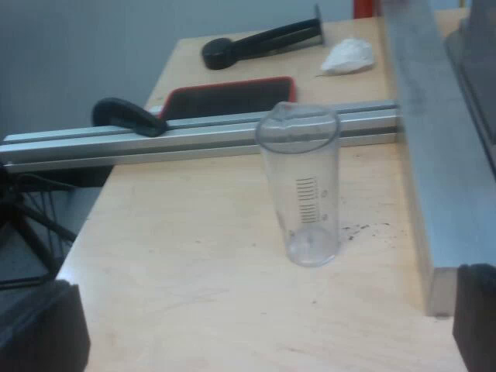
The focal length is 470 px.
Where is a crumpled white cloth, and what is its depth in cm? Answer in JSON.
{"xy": [349, 56], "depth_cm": 51.5}
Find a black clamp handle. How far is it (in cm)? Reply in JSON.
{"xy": [128, 116], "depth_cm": 46.3}
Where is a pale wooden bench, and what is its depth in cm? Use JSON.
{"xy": [194, 256], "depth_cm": 37.4}
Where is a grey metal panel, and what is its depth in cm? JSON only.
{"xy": [434, 146], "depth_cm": 34.5}
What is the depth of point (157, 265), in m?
0.373
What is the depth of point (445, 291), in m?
0.285
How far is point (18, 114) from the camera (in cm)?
125.5
